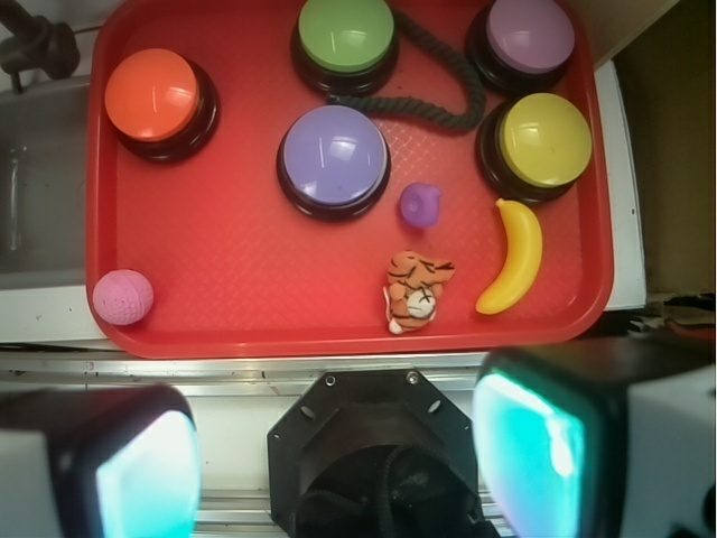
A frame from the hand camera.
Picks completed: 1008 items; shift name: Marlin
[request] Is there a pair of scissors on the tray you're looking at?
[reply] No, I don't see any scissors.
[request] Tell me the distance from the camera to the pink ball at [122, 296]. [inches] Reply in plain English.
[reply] Looks like 10.3 inches.
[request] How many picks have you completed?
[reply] 1008 items
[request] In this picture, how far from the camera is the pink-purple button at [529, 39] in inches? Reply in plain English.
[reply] 10.4 inches or so.
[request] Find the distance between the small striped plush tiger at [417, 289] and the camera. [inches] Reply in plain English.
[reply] It's 10.4 inches away.
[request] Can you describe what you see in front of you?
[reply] I see a red tray holding several round, colourful buttons with dark bases, along with a rope and a few small toys. My gripper is at the bottom of the view, and there is a grey sink beside the tray on the left.
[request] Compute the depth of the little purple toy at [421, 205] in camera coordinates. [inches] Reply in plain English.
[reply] It's roughly 10.4 inches from the lens.
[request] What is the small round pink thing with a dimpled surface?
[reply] A pink ball
